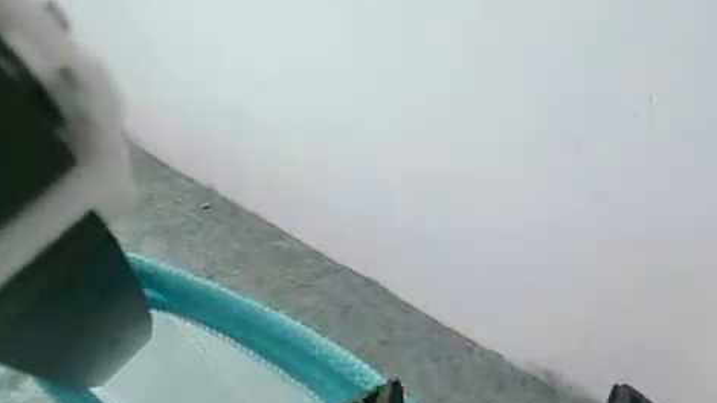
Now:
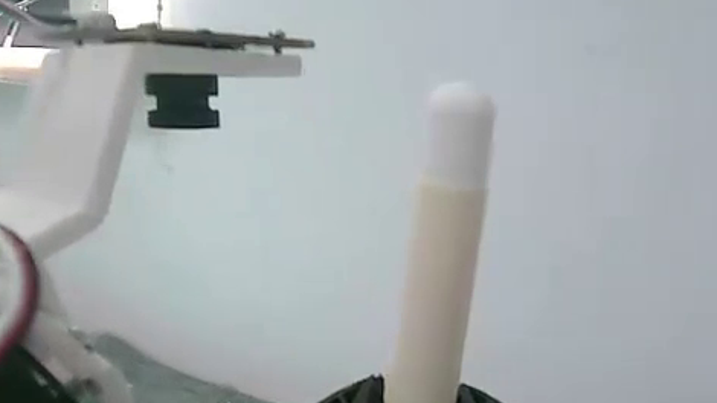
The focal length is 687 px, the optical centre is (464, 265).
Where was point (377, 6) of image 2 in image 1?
out of view
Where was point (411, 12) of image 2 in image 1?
out of view
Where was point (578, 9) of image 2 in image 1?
out of view
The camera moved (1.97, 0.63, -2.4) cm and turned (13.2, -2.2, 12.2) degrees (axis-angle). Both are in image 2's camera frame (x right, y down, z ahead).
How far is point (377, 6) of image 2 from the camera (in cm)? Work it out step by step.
Same point in image 1: out of view, so can't triangulate
Depth ≈ 53.1 cm
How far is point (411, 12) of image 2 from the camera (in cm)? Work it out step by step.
Same point in image 1: out of view, so can't triangulate
Depth ≈ 52.0 cm
